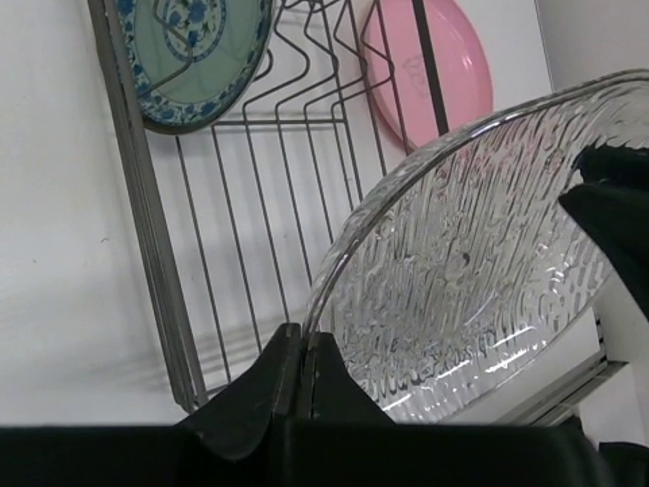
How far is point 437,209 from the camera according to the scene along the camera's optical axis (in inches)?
6.74

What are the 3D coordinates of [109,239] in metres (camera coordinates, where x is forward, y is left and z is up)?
(0.362, 0.146, 0.002)

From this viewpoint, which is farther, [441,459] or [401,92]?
[401,92]

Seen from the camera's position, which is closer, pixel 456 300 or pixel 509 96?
pixel 456 300

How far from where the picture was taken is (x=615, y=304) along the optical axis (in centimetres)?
82.9

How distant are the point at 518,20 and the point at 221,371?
64.3 cm

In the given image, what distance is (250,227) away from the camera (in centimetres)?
43.2

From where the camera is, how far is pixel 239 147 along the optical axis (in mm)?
438

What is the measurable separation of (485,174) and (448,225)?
0.020m

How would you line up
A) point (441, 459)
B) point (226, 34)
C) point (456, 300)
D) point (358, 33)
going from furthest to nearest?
point (358, 33)
point (226, 34)
point (456, 300)
point (441, 459)

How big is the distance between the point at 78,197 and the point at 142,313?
3.47 inches

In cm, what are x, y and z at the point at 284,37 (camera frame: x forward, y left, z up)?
(47.7, 3.5, 18.1)

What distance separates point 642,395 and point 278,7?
0.788 metres

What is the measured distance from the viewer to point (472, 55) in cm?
63.9

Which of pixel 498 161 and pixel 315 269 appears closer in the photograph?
pixel 498 161

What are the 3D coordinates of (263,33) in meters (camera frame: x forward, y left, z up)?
(0.309, 0.034, 0.119)

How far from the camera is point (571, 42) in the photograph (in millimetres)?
832

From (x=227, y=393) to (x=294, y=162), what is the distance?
388 mm

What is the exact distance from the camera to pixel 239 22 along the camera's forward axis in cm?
32.2

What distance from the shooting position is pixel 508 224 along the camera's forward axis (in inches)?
7.47

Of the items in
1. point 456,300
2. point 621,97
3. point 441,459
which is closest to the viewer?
point 441,459

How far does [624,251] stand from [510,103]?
569mm

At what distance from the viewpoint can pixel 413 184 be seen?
0.509 ft
